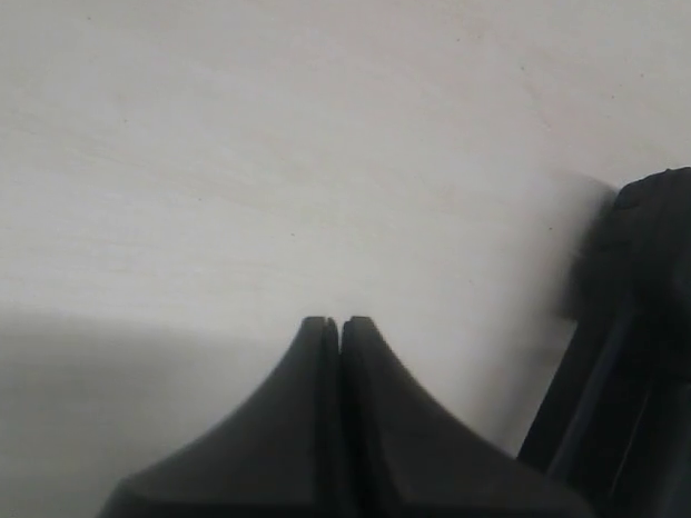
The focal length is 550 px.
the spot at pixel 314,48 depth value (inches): 10.3
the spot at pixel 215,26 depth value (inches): 9.5
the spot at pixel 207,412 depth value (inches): 8.5
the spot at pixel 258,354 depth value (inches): 9.0
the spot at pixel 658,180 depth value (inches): 11.7
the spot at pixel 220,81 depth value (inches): 9.4
